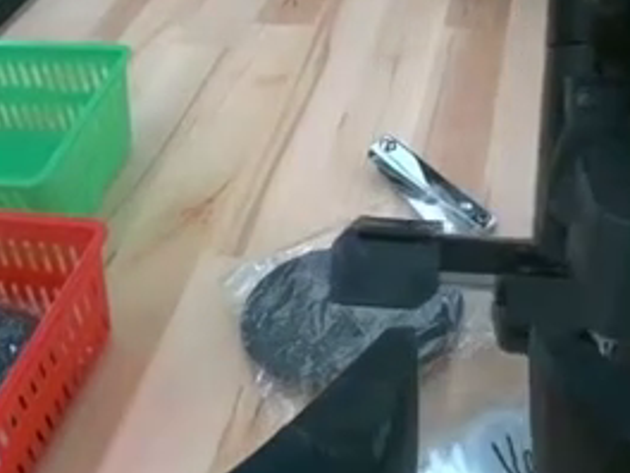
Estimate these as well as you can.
> What's the range from the camera to point x=583, y=89 (centimeters)? Round it.
21
> Distance from camera: which is greater, point x=182, y=182 or point x=194, y=326?
point x=182, y=182
> distance from camera to point x=168, y=378 (centimeters)? Round it.
34
> Could you estimate how far point x=158, y=438 is from the camera (centimeters)? Round it.
32
> Point x=77, y=397 from point x=158, y=438, distance (centimeters)? Round it.
4
> Tell me how far it is between point x=58, y=192 and point x=194, y=326. Answer in centimeters. Round it.
9
> Does point x=77, y=397 fall at a range of less than 20 centimetres from the camera?
no
> Using depth, how far is point x=182, y=182 from point x=583, y=89 (centimeters)? Round it.
27
